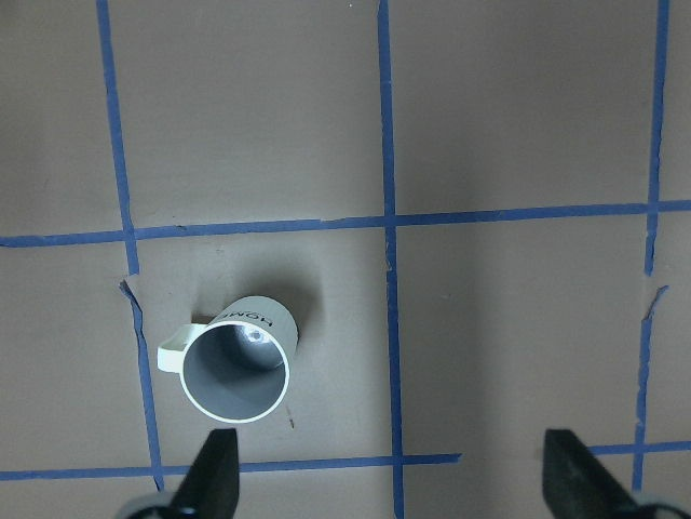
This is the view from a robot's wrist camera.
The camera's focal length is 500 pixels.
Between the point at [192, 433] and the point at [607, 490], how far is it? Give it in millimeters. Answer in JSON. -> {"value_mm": 451}
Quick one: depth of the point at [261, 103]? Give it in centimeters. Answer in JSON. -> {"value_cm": 44.1}
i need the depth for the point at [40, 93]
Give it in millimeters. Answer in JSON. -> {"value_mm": 440}
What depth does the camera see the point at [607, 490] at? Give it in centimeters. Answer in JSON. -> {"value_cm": 11.2}
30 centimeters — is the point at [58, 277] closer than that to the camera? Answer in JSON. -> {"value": false}
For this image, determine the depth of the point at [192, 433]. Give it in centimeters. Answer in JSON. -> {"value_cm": 49.3}
